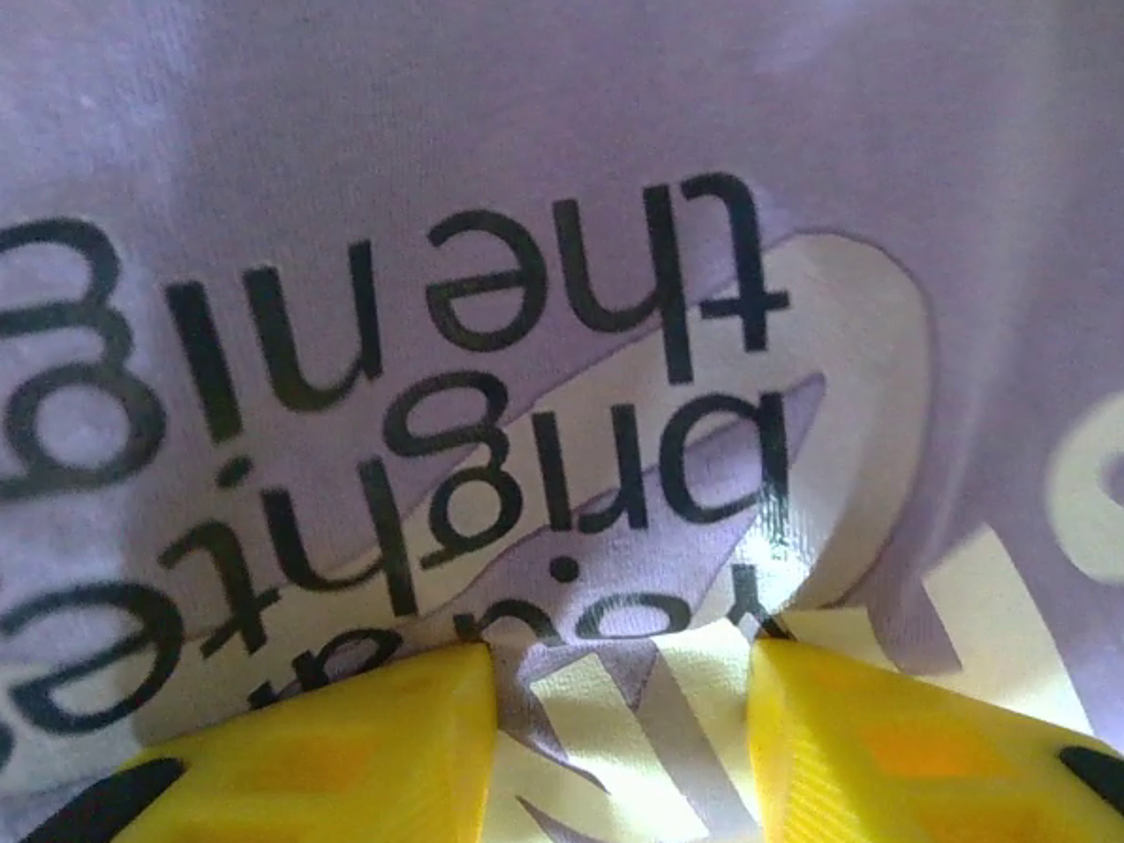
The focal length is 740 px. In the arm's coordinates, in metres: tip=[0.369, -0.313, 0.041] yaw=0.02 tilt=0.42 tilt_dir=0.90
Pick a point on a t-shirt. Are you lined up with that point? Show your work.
T-shirt: at (610, 317)
Going straight down, the gripper lands at: (616, 678)
Offset right in the picture ≈ -0.002 m
Offset up in the picture ≈ 0.046 m
Picture right, in the arm's axes = (cos(yaw), sin(yaw)) = (cos(0.02), sin(0.02)) = (1.000, 0.020)
Picture up, in the arm's axes = (-sin(yaw), cos(yaw)) = (-0.020, 1.000)
Move = offset right × picture right + offset up × picture up = -0.002 × (1.000, 0.020) + 0.046 × (-0.020, 1.000) = (-0.003, 0.046) m
Goal = tip + move = (0.369, -0.313) + (-0.003, 0.046) = (0.366, -0.267) m
Distance to move = √((-0.003)² + 0.046²) = 0.046 m
Lined up (within 0.02 m)? 0.046 ≥ 0.02, so no
